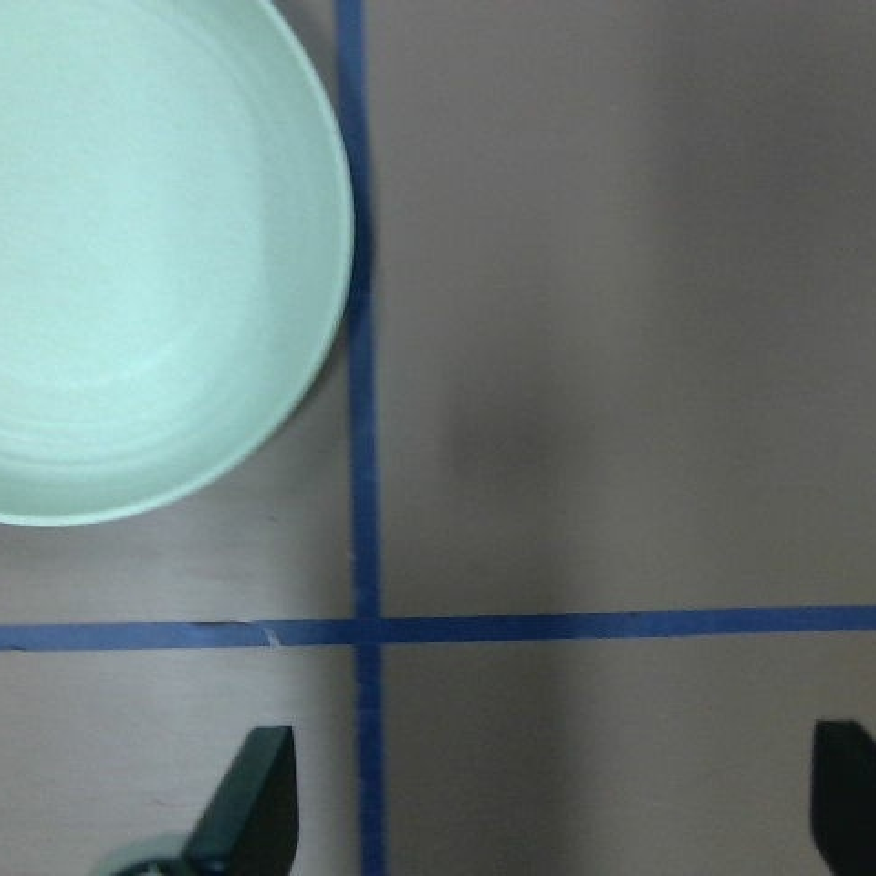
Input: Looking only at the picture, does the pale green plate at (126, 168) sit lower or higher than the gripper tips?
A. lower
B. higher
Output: B. higher
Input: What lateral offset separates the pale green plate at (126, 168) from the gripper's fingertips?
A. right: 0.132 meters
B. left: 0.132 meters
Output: B. left: 0.132 meters
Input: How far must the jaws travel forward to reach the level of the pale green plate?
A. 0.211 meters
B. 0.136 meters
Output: B. 0.136 meters
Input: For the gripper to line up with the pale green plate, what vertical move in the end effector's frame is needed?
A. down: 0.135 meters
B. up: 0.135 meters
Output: B. up: 0.135 meters
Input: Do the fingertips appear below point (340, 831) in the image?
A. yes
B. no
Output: B. no
